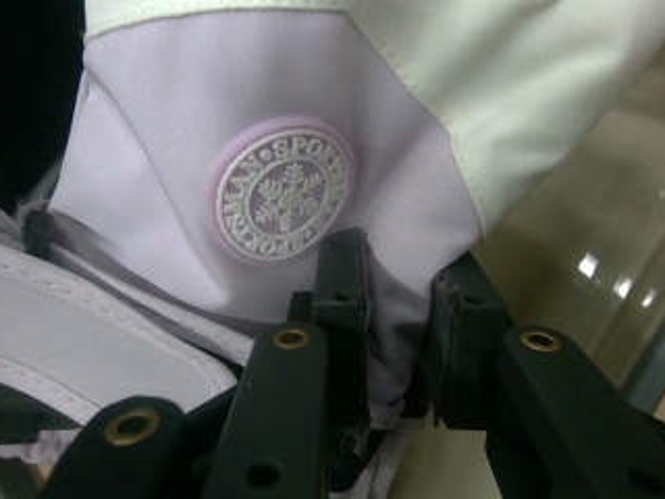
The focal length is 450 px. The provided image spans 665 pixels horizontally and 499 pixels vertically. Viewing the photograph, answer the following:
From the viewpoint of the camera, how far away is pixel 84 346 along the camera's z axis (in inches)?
4.28

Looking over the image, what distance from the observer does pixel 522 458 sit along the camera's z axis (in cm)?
6.5

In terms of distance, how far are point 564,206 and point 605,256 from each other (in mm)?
25

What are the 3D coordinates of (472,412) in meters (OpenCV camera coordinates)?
(0.025, 0.029, 0.080)

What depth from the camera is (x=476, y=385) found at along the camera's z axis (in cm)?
7.9

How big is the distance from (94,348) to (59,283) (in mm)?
17

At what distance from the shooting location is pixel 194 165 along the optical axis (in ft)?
0.247

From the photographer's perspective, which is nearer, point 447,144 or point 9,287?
point 447,144

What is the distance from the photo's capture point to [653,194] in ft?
0.551

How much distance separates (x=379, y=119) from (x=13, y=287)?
89 mm

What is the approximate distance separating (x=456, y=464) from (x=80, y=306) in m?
0.133

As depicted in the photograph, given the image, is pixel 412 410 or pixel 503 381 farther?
pixel 412 410

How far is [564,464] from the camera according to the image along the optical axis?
50 millimetres

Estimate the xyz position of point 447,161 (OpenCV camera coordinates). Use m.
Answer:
(0.021, -0.016, 0.080)

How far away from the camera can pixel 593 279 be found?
0.541 feet

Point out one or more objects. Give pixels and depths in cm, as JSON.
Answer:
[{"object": "round embroidered snowflake badge", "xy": [283, 194], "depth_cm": 8.2}]

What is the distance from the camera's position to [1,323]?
10.2cm

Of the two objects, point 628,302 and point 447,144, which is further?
point 628,302
